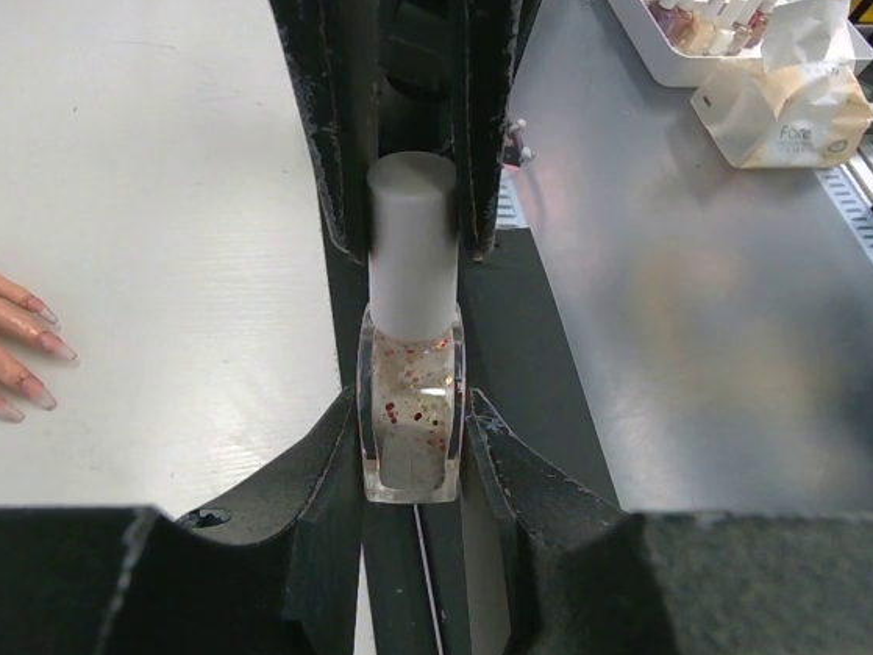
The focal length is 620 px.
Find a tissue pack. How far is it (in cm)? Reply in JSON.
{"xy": [784, 105], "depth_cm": 55.3}
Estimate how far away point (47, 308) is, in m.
0.376
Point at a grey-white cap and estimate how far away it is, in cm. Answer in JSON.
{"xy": [413, 243], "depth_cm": 10.3}
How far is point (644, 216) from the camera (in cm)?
54.3
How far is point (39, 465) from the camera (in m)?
0.341
